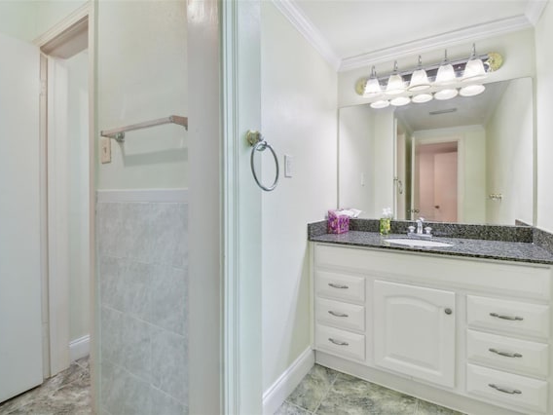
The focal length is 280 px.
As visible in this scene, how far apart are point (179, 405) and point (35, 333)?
3.96 ft

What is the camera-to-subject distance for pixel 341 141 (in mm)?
2235

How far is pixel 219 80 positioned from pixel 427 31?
1806 mm

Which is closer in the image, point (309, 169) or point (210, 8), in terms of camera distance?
point (210, 8)

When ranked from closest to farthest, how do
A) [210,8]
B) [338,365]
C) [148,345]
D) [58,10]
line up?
[210,8], [148,345], [58,10], [338,365]

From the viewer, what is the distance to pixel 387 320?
159 cm

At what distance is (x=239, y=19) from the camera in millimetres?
696

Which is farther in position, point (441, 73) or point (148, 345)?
point (441, 73)

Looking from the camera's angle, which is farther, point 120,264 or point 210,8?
point 120,264

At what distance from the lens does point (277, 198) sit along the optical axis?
1523 mm

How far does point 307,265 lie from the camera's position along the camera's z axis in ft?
6.00

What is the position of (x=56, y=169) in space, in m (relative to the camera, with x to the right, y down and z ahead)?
(-1.33, -0.23, 1.73)

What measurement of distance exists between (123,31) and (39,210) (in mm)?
1140

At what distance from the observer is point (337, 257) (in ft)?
5.74

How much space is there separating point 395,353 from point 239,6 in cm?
176

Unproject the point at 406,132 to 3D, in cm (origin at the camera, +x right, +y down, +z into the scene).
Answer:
(99, -57, 212)

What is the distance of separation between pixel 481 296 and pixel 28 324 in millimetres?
2374

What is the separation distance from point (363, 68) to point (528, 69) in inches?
39.3

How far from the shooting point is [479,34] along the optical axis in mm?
1761

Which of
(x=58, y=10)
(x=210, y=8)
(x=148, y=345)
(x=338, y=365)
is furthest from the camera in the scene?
(x=338, y=365)

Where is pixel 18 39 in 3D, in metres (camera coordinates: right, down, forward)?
(-1.37, -0.89, 1.52)

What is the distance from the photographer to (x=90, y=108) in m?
1.22

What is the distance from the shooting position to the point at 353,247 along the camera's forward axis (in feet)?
5.54
